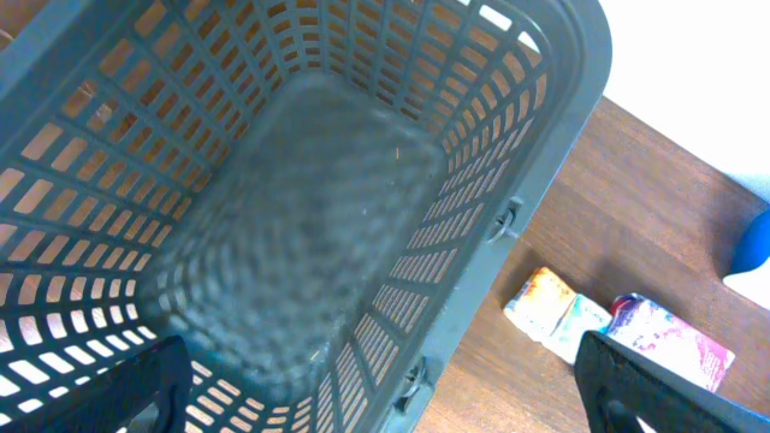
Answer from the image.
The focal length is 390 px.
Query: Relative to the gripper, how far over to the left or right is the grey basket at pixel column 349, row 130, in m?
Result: left by 0.048 m
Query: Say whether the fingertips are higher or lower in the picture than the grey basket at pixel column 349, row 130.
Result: lower
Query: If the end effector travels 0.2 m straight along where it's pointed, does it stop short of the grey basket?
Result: yes
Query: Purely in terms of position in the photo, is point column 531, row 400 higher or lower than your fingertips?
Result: lower
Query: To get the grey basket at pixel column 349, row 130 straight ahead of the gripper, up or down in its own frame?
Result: down
